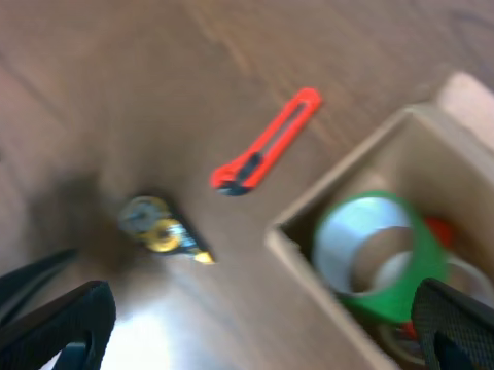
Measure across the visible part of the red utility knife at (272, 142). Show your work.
Physical size ≈ 14.6 cm
Edges: (220, 192), (320, 98)
Size in pixels = sqrt((320 - 220)^2 + (192 - 98)^2) = 137 px
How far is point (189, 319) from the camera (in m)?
0.289
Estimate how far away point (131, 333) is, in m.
0.284
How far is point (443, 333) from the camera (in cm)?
8.0
